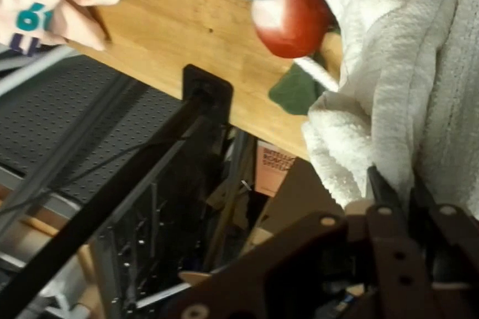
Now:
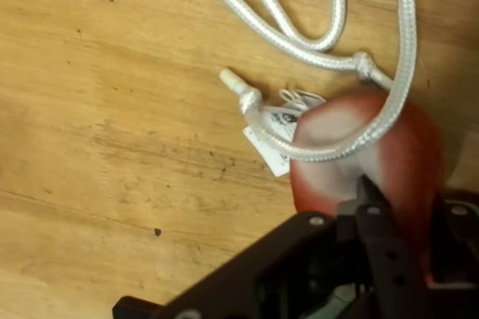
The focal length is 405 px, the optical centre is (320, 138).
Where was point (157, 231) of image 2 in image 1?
[210, 30]
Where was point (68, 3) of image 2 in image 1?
out of view
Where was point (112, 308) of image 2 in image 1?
[182, 69]
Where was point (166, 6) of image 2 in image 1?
out of view
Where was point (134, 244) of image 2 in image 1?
[198, 35]
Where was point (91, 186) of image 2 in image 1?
[180, 0]
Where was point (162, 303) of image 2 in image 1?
[208, 70]
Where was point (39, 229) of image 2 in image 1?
[149, 18]
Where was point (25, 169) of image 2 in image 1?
out of view
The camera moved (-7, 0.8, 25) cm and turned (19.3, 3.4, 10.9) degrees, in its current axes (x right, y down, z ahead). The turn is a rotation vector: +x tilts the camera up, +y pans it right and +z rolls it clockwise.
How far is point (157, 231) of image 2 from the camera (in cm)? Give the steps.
In image 1: (210, 30)
Lens distortion: small
Without the rotation = (210, 30) rotated by (-19.3, -3.4, -10.9) degrees = (181, 192)
Parallax in y = 192 − 231 = -39 px
Pixels from centre = 192 − 138 = 54 px
Depth = (focal length × move down − pixels from centre × move ahead) ÷ parallax = (405 × 0.8 − 54 × 25) ÷ (-39) = (324 − 1350) ÷ (-39) = -1026 ÷ (-39) = 26.3 cm
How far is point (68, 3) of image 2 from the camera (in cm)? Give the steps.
In image 1: out of view, so can't triangulate
Depth by eye ≈ 20.1 cm
